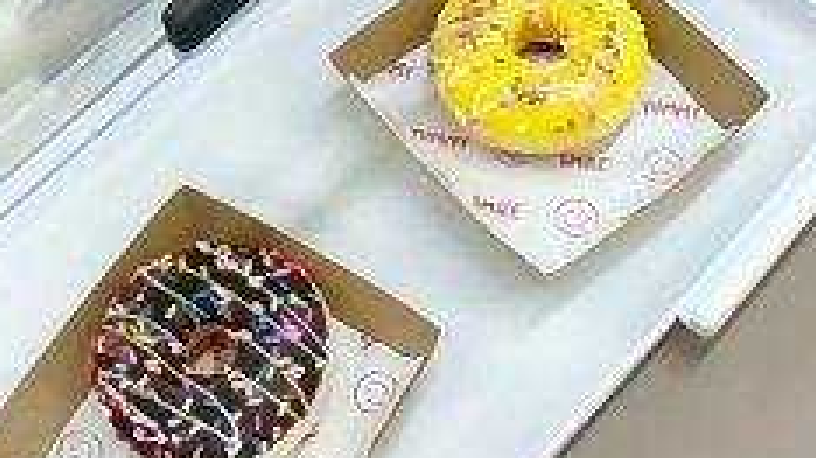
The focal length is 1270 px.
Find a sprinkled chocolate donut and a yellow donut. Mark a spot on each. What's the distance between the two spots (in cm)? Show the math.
Sprinkled chocolate donut: pixel (215, 333), depth ≈ 46.9 cm
Yellow donut: pixel (541, 43), depth ≈ 56.9 cm
Difference in the image plane ≈ 17.5 cm
Depth difference = 56.9 − 46.9 = 10.0 cm
Straight-line distance = √(difference in the image plane² + depth difference²) = √(17.5² + 10.0²) = 20.2 cm
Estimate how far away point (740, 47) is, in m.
0.566
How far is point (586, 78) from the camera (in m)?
0.522
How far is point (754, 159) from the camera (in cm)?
53.3
